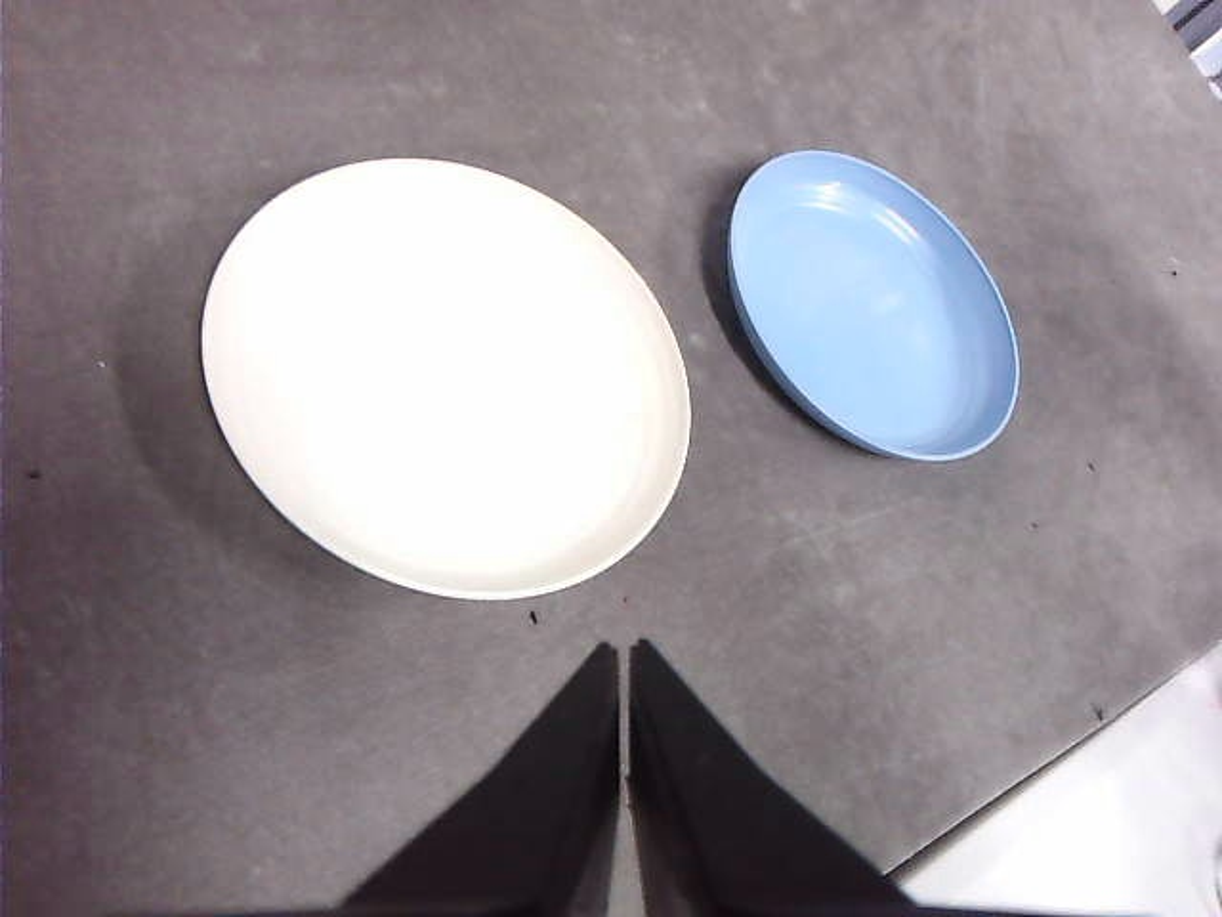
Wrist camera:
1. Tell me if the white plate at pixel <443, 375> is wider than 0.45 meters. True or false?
False.
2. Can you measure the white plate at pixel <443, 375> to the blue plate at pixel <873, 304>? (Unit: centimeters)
27.5 centimeters or so.
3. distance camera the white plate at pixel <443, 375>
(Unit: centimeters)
The white plate at pixel <443, 375> sits about 37.1 centimeters away.
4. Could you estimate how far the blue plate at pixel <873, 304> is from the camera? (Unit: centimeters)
Approximately 51.8 centimeters.
